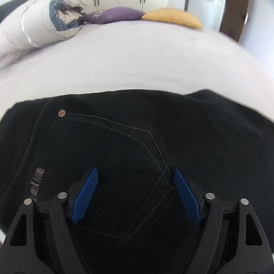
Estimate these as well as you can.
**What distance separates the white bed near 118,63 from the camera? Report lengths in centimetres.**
approximately 31.6 centimetres

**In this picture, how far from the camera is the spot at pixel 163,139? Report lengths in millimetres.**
approximately 140 millimetres

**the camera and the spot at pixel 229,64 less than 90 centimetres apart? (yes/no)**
yes

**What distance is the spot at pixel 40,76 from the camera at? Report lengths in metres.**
approximately 0.312 metres

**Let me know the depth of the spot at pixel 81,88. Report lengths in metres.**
approximately 0.259 metres

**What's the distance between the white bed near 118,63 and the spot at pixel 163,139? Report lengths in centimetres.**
approximately 28.3 centimetres

